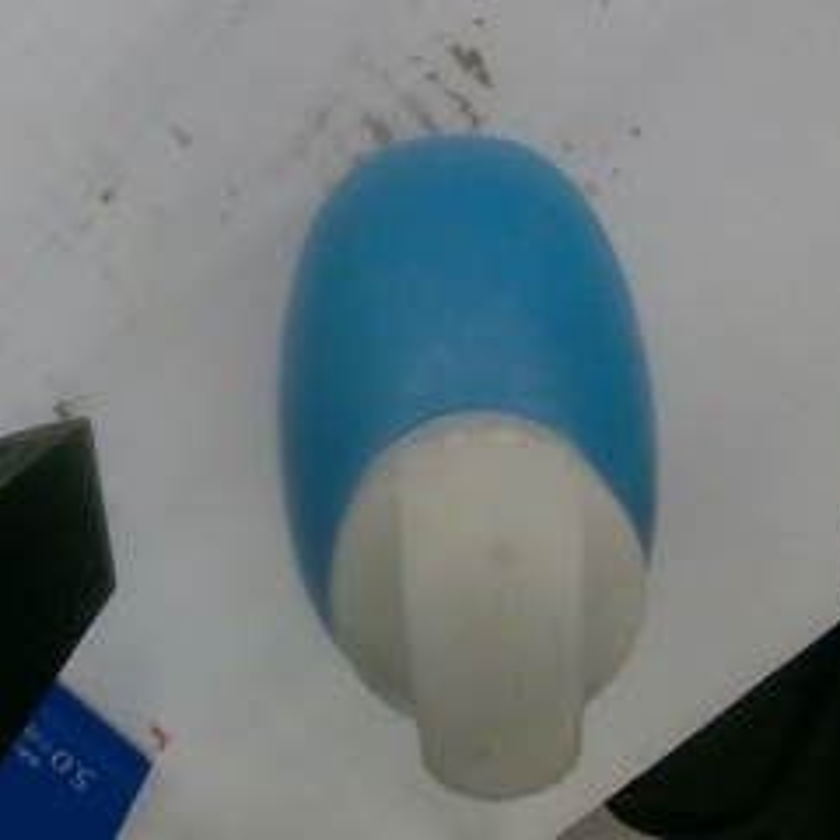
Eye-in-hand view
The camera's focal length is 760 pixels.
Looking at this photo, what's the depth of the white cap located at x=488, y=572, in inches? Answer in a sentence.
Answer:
Along the camera's viewing axis, the white cap located at x=488, y=572 is 2.8 in out.
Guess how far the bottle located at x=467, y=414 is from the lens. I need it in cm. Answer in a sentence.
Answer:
The bottle located at x=467, y=414 has a depth from the camera of 8.1 cm.
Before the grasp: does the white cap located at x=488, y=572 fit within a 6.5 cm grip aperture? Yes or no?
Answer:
Yes
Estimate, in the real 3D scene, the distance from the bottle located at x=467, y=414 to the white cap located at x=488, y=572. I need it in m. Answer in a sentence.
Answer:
From the bottle located at x=467, y=414 to the white cap located at x=488, y=572 it is 0.018 m.
